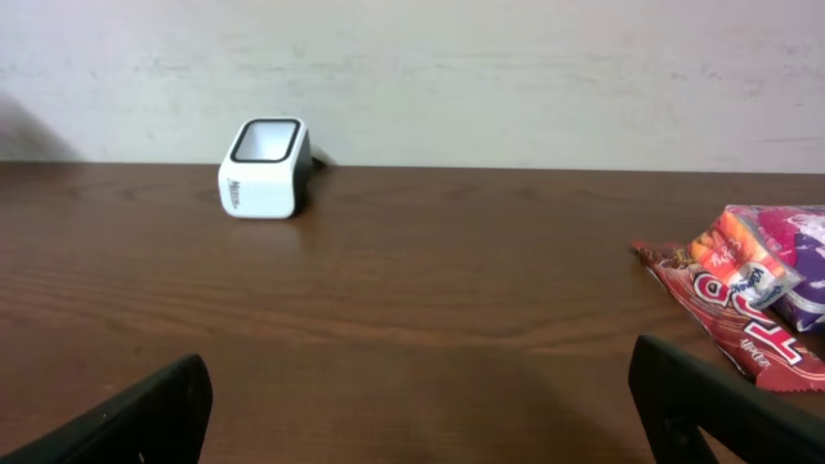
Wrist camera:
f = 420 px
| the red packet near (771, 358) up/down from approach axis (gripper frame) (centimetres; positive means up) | -12 |
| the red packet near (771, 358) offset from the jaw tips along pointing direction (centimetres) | 15 |
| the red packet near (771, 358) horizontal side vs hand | right |
